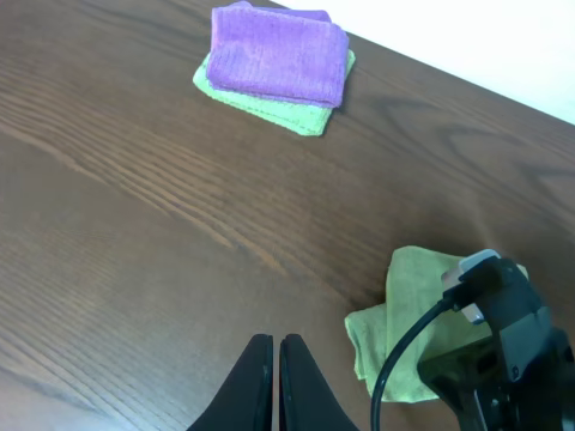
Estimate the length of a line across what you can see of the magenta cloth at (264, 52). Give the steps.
Real span ≈ 15.1 cm
Endpoints: (212, 47), (346, 61)
Span in pixels = √((346 − 212)² + (61 − 47)²) = 135 px
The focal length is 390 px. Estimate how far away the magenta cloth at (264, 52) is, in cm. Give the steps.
Distance = focal length × real span ÷ span in pixels = 390 × 15.1 ÷ 135 = 43.6 cm
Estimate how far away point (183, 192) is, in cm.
42.0
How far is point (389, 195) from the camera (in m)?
0.434
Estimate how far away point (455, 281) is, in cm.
26.0
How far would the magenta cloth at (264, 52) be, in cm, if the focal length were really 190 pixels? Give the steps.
Distance = focal length × real span ÷ span in pixels = 190 × 15.1 ÷ 135 = 21.3 cm
